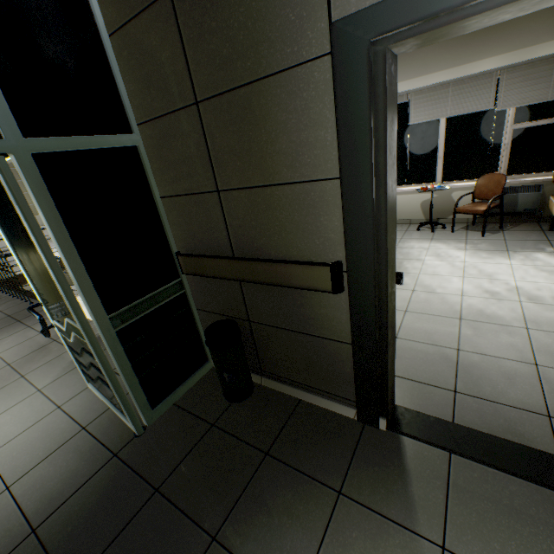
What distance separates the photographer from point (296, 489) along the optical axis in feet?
5.26

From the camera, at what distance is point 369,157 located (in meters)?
1.19

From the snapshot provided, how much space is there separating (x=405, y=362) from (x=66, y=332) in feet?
9.16

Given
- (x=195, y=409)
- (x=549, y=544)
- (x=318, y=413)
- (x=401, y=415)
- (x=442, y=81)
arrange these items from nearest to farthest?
(x=549, y=544) < (x=401, y=415) < (x=318, y=413) < (x=195, y=409) < (x=442, y=81)

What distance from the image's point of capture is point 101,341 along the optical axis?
11.5ft

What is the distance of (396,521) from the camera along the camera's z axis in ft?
4.58

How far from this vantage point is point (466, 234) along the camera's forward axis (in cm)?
482

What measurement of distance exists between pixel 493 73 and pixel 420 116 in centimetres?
109

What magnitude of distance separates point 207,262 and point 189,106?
3.22 feet

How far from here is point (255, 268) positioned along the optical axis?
5.90 ft

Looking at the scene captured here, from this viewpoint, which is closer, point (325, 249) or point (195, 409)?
point (325, 249)

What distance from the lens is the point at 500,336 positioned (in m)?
2.45

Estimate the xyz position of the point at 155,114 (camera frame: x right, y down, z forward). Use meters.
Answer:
(-0.78, -1.04, 1.77)

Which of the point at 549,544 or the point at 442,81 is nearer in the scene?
the point at 549,544

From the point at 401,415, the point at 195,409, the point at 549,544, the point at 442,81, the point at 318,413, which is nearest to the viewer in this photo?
the point at 549,544

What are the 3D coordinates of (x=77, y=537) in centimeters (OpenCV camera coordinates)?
(-112, 147, 156)

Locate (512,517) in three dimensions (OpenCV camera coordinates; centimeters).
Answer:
(114, 116, 134)

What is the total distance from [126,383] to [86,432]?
69cm

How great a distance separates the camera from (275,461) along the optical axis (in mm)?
1768

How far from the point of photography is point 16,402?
271cm

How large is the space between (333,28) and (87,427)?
3.07 metres

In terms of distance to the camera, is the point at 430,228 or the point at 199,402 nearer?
the point at 199,402

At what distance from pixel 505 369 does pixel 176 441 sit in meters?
2.54
